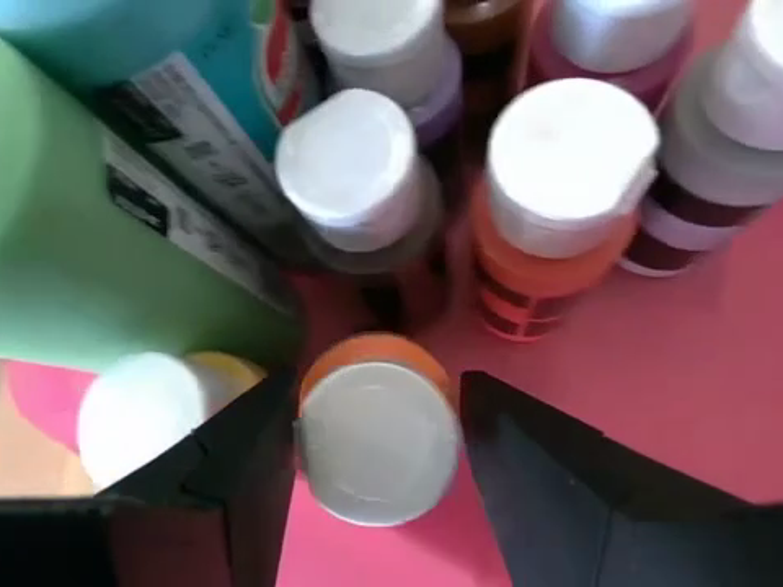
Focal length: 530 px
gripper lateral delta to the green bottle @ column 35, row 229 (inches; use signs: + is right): -2.1
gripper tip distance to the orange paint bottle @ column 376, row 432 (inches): 0.7
